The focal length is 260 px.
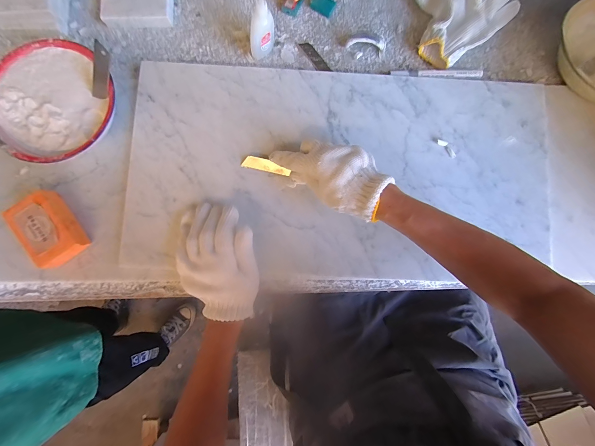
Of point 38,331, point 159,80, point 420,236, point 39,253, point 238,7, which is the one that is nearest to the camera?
point 420,236

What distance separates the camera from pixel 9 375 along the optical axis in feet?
1.63

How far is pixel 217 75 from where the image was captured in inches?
15.34

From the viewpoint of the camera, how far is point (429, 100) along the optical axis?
39.7 centimetres

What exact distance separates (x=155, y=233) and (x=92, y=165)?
0.488 feet

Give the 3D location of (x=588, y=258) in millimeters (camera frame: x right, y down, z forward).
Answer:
(439, 53, 387)

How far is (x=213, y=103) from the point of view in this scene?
383mm

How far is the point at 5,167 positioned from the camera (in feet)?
1.25

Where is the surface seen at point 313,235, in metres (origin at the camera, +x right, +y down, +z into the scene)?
(0.022, 0.018, 0.368)

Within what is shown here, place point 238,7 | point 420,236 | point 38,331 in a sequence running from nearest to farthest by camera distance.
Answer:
point 420,236
point 238,7
point 38,331

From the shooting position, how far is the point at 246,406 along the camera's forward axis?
50.1cm

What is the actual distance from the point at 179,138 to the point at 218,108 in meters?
0.07

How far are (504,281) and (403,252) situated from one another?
12.8 centimetres

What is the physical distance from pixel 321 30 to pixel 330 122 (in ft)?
0.58

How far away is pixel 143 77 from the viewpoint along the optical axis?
0.39 metres

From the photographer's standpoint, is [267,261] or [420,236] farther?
[267,261]

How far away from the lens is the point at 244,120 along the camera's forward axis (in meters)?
0.38

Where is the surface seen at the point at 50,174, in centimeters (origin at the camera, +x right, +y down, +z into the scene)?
(-36.9, -7.2, 38.3)

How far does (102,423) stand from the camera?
119.0 centimetres

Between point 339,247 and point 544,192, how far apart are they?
12.78 inches

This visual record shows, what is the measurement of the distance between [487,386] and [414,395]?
14.8 cm

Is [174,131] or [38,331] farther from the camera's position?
[38,331]

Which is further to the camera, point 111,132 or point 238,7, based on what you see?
point 238,7
